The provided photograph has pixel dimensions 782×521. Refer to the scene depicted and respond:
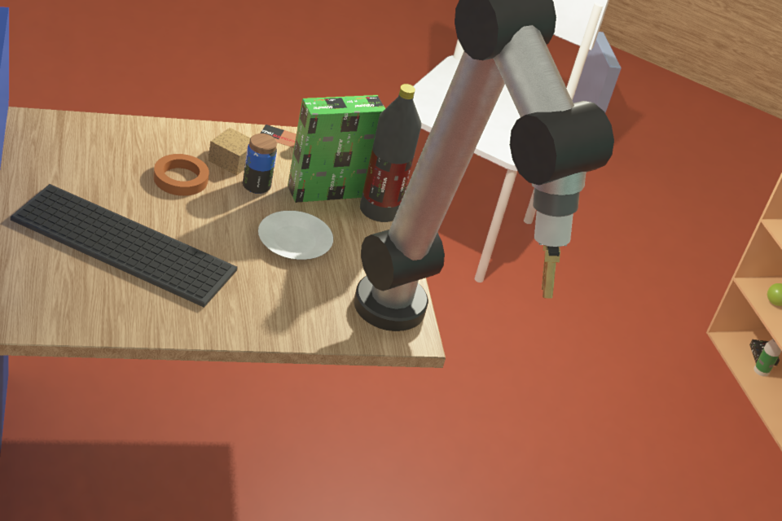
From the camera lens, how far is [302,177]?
2.727 metres

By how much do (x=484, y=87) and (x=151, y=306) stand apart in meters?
0.777

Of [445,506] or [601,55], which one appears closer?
[445,506]

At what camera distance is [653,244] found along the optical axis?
4.347 meters

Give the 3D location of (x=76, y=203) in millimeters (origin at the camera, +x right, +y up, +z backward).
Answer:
(-629, 115, -2608)

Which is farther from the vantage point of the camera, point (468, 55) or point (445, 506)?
point (445, 506)

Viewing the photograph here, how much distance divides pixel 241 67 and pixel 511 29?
9.185 feet

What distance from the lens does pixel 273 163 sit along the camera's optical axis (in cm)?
272.7

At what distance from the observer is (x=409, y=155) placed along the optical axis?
8.776 ft

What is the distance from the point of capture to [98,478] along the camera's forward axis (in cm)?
318.6

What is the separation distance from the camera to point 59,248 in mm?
2522

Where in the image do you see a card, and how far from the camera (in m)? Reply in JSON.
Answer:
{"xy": [280, 135], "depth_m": 2.943}

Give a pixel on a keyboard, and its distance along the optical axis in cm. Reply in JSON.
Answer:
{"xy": [125, 244], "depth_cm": 254.1}

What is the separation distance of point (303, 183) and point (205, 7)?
2.418 m

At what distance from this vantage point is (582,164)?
199.7cm

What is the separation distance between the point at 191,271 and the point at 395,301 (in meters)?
0.399

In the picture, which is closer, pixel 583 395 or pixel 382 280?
pixel 382 280

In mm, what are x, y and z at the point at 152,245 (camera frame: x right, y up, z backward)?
(-466, 29, -2554)

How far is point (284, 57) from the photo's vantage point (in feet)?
15.747
